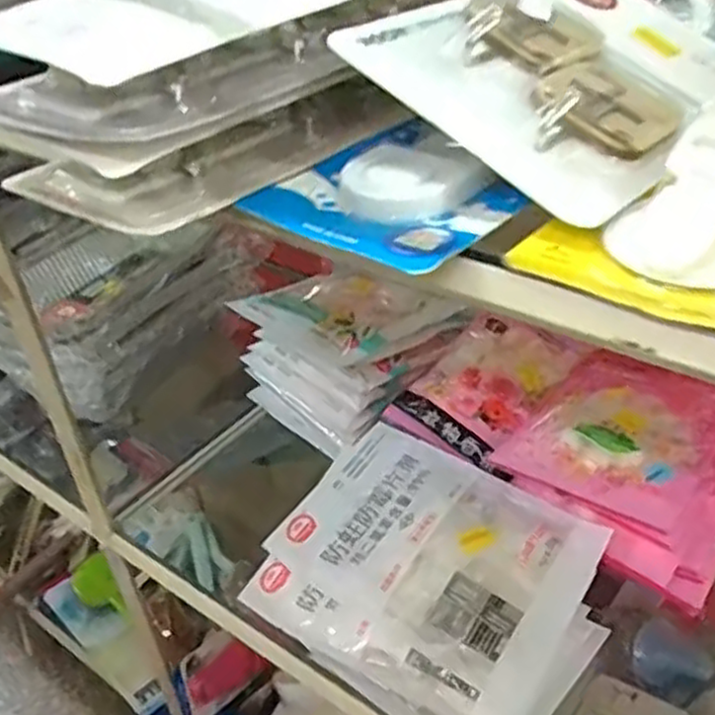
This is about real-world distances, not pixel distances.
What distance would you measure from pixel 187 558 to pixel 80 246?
42.4cm

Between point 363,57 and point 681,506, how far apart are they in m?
0.346

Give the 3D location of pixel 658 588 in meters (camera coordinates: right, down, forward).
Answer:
(0.198, 0.152, 0.500)

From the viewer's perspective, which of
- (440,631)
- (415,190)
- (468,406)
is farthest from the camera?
(468,406)

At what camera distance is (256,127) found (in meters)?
0.348

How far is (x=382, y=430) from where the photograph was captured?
1.851 ft

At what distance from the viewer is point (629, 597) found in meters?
0.775

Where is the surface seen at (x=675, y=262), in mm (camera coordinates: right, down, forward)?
(94, -28, 224)

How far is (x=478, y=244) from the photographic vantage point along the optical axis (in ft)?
0.841

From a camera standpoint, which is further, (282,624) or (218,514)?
(218,514)

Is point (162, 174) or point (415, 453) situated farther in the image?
point (415, 453)

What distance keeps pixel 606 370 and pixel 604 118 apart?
357 mm

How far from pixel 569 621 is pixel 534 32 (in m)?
0.359

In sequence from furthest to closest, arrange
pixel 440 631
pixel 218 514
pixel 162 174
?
pixel 218 514 > pixel 440 631 > pixel 162 174

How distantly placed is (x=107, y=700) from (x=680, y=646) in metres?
0.728

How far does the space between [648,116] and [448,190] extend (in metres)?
0.084

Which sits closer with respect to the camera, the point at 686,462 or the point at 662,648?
the point at 686,462

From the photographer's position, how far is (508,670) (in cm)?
44.3

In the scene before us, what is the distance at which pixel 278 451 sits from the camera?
0.990 metres

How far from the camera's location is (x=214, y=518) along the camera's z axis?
1013 mm

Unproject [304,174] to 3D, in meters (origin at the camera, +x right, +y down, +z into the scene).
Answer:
(-0.022, -0.076, 0.321)

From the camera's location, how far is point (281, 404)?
724 millimetres

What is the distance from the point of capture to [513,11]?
31.8cm
